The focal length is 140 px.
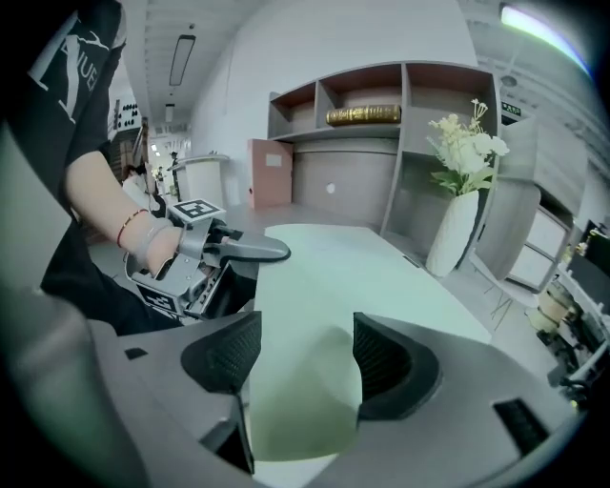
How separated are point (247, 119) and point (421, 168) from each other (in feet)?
4.109

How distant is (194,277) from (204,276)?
1.1 centimetres

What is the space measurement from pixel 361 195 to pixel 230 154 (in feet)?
4.646

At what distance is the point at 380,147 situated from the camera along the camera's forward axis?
0.424m

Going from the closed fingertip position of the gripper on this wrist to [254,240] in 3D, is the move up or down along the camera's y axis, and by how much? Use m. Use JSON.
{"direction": "up", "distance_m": 0.057}

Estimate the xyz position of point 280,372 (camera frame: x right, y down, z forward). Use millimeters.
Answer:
(-16, 80, 72)

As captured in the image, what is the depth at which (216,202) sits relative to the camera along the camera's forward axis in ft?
3.580

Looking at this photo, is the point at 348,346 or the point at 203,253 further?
the point at 203,253

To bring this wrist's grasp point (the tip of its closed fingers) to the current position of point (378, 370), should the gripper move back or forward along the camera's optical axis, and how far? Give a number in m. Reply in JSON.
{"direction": "back", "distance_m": 0.052}

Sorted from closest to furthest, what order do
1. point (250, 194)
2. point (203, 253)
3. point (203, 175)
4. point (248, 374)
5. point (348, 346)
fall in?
point (248, 374)
point (348, 346)
point (203, 253)
point (250, 194)
point (203, 175)

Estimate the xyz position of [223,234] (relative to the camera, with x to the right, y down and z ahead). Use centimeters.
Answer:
(-10.7, -1.1, 17.1)

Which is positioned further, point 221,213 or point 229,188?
point 229,188

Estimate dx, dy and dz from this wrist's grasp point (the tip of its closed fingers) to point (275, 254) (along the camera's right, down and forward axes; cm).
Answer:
(-3.0, -3.9, 6.7)

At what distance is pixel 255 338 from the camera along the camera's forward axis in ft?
0.262

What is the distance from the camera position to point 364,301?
0.114m

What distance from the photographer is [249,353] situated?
0.230 ft

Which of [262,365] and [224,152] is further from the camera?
[224,152]

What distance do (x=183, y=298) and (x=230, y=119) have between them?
5.647ft

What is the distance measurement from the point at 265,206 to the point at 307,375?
717mm

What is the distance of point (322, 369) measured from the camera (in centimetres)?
7.5

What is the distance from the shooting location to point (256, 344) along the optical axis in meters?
0.080

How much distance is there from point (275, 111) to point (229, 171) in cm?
102.7

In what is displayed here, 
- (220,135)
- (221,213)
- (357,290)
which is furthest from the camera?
(220,135)

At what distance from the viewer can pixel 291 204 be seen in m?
0.764

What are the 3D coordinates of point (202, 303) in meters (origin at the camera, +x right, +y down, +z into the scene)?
(-0.133, 0.077, 0.155)

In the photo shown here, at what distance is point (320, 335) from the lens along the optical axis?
0.309ft

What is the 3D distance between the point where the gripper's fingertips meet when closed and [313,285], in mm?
27
